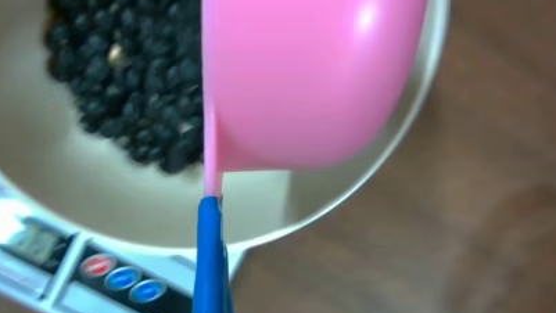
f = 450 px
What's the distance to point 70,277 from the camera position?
21.5 centimetres

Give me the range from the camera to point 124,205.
16.8 centimetres

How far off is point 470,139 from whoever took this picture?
27.4 centimetres

